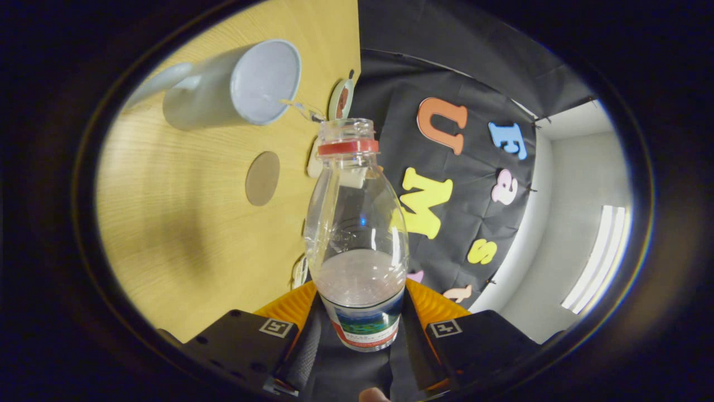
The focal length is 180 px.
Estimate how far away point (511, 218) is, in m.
0.993
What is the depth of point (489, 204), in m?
0.942
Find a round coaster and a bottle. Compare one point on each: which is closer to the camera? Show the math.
Round coaster: at (264, 172), depth ≈ 31.1 cm
Bottle: at (355, 229), depth ≈ 8.6 cm
Comparison: 8.6 < 31.1
Answer: bottle
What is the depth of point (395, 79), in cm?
72.8
